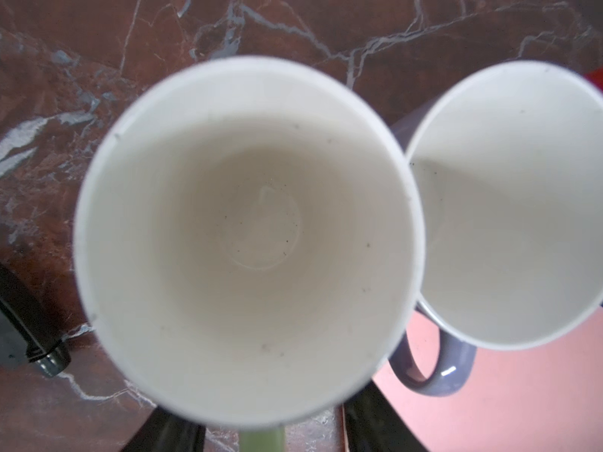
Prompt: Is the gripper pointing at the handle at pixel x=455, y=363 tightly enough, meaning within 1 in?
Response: No

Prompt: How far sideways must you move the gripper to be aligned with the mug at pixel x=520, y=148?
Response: 9.9 cm right

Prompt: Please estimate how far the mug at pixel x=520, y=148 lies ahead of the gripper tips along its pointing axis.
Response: Around 4.2 cm

